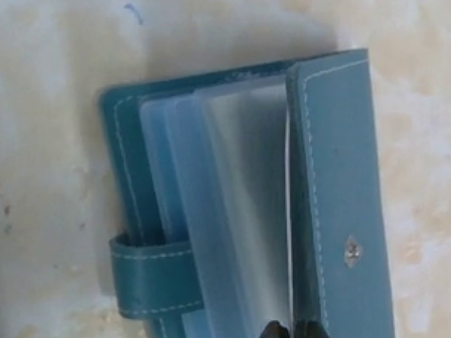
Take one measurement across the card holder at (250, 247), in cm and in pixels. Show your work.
Actual size ≈ 8.2 cm
Edges: (111, 248), (380, 218)
Apparent size = √((380 − 111)² + (248 − 218)²) = 271 px
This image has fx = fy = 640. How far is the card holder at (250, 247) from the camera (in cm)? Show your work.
Distance = focal length × actual size / apparent size = 640 × 8.2 / 271 = 19.4 cm
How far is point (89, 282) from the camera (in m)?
0.188
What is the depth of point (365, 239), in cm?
20.0
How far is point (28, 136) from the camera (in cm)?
17.1
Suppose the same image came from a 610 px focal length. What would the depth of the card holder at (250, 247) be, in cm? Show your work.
Distance = focal length × actual size / apparent size = 610 × 8.2 / 271 = 18.5 cm
